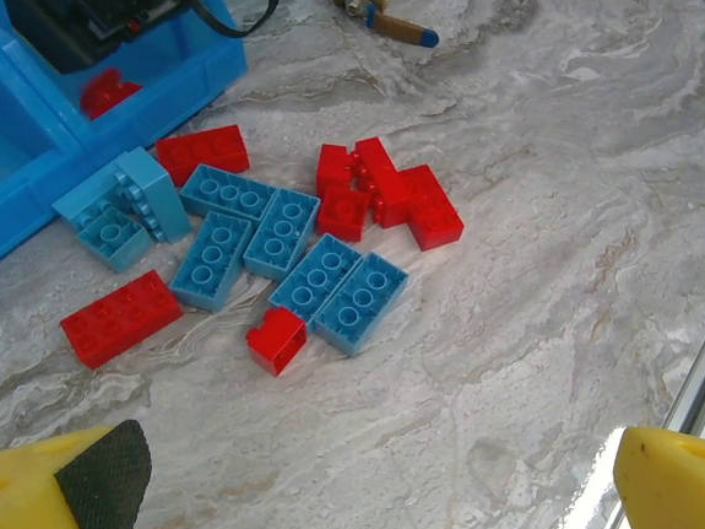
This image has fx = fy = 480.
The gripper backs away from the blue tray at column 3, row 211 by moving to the right.
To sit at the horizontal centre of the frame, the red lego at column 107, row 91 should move right.
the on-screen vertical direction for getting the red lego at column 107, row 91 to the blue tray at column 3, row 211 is down
